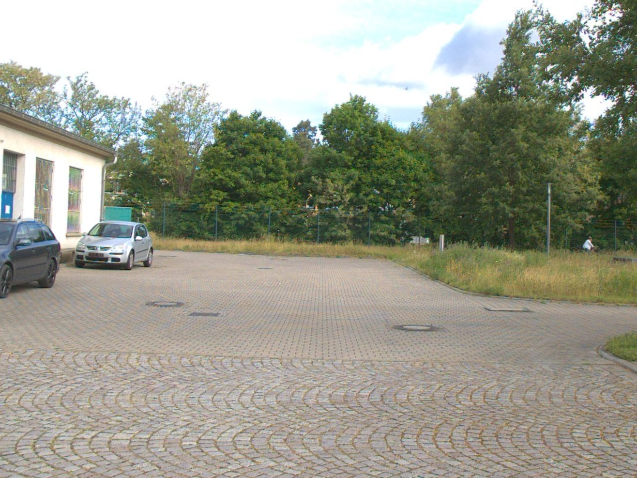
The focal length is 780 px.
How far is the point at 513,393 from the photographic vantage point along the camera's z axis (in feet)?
24.3

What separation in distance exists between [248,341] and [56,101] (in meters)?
52.6

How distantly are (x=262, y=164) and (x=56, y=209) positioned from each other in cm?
3290

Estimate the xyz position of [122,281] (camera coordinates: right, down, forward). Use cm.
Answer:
(-512, 105, 2055)

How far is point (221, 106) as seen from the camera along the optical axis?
60.6m

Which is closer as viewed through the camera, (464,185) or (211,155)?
(464,185)

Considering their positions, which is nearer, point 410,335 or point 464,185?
point 410,335

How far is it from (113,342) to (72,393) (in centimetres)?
311

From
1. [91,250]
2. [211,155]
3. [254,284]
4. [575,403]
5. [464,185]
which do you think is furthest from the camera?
[211,155]

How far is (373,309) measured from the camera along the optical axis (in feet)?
51.6

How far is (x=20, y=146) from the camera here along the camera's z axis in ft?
74.9

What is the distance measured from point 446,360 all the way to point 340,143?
51.5 meters

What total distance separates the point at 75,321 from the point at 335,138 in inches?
1878

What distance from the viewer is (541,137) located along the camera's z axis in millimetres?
42586

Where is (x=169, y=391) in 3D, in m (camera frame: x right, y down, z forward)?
(-1.35, 1.32, 7.17)

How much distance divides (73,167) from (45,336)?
60.2 feet

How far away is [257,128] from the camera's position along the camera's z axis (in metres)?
60.8

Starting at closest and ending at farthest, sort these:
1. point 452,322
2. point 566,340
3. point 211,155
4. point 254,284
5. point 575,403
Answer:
point 575,403 < point 566,340 < point 452,322 < point 254,284 < point 211,155

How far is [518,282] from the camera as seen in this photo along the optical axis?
18964 millimetres

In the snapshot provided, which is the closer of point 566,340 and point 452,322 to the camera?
point 566,340

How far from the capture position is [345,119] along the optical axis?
59166 millimetres

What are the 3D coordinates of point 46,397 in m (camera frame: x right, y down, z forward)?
(-2.34, 1.30, 6.81)

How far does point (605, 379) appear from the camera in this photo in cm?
817
